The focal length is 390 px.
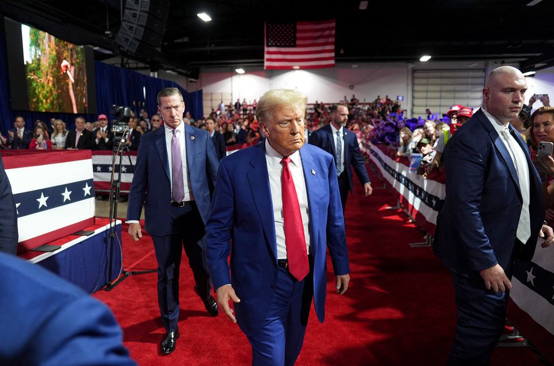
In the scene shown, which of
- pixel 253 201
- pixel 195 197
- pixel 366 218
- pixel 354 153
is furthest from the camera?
pixel 366 218

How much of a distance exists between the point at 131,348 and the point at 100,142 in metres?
7.44

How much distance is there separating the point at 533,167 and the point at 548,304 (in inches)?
41.2

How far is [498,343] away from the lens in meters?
2.87

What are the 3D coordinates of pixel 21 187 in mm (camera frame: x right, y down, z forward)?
(-1922, 32, 2928)

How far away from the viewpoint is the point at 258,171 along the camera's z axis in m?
1.76

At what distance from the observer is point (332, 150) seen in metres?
4.94

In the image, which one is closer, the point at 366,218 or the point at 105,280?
the point at 105,280

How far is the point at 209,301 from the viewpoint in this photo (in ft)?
11.0

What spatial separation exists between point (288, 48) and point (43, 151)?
10.1m

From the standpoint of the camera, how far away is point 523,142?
1945 mm

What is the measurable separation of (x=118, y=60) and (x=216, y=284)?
2666 centimetres

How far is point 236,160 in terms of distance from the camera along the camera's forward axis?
5.89ft

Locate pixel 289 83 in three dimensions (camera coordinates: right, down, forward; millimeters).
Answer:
(771, -6291, 24656)

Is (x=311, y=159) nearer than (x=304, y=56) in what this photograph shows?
Yes

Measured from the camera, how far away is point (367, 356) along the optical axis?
2.75m

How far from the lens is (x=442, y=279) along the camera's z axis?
4.15 meters

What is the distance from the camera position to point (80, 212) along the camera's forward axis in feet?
12.1

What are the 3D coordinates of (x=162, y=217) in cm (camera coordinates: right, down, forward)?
(-84, 25, 286)

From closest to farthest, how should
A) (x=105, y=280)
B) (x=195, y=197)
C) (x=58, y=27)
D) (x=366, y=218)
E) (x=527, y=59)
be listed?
1. (x=195, y=197)
2. (x=105, y=280)
3. (x=366, y=218)
4. (x=58, y=27)
5. (x=527, y=59)

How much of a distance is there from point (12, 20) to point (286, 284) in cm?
1269

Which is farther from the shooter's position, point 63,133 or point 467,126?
point 63,133

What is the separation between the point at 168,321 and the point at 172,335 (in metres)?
0.10
